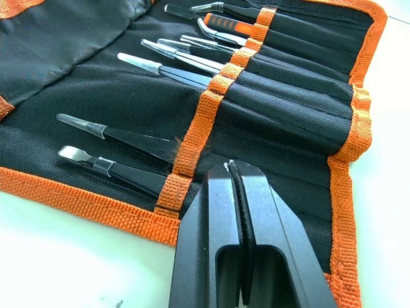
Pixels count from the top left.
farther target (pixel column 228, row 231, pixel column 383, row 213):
pixel column 383, row 213
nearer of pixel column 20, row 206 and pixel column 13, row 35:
pixel column 20, row 206
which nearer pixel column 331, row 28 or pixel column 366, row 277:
pixel column 366, row 277
